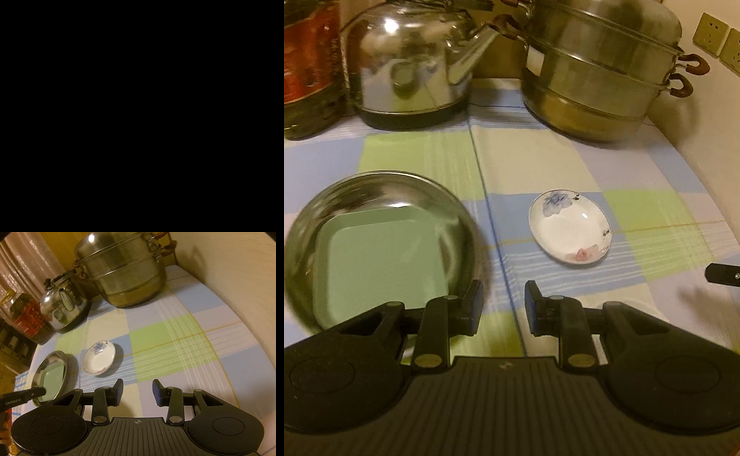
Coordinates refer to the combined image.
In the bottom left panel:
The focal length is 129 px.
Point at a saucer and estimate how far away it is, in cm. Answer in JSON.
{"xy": [99, 358], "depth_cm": 34.3}
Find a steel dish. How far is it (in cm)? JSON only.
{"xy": [57, 358], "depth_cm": 39.2}
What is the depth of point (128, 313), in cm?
41.2
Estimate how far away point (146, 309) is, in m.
0.387
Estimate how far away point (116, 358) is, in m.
0.325
